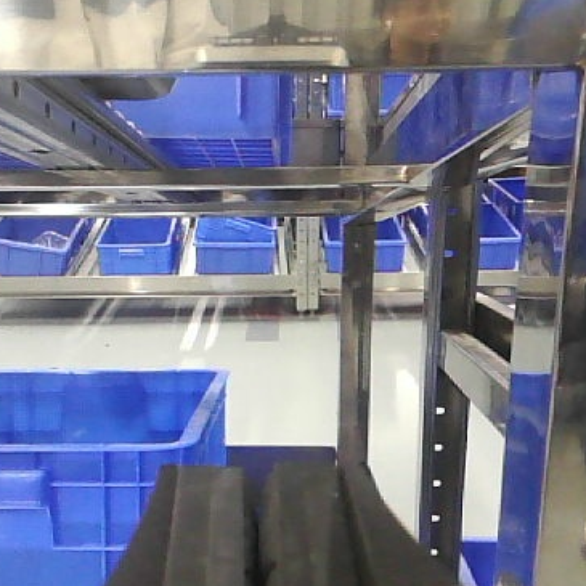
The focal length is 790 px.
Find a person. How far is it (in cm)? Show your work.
Position in the image: (413, 8)
Edge pixels: (372, 3), (450, 29)
Size in pixels = sqrt((450 - 372)**2 + (29 - 3)**2) = 82 px
Real size ~ 2.0 cm
Distance from the camera = focal length * real size / size in pixels = 790 * 2.0 / 82 = 19.3 cm
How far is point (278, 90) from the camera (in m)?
0.635
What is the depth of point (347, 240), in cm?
94.9
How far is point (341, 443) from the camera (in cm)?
107.3
